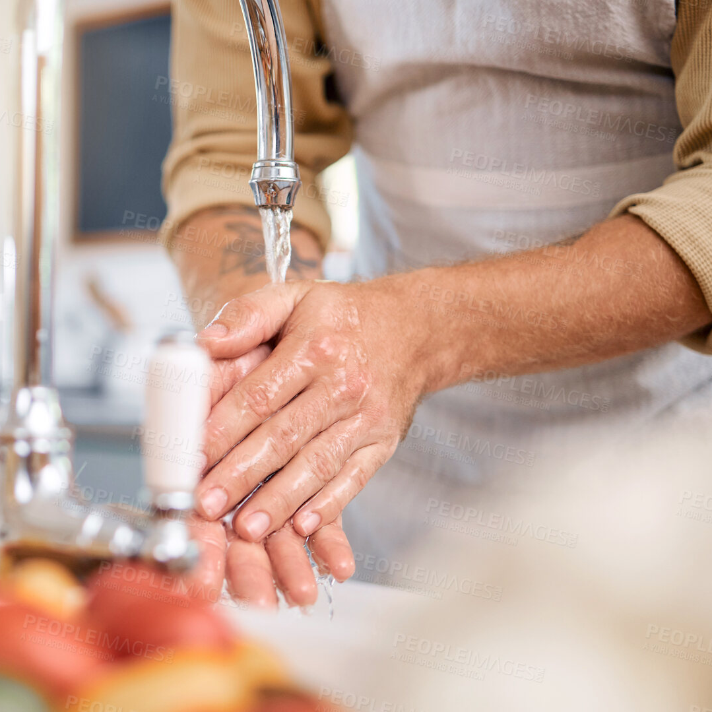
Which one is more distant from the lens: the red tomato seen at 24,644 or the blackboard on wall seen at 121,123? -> The blackboard on wall is more distant.
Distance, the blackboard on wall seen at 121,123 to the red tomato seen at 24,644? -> Straight line: 220.7 cm.
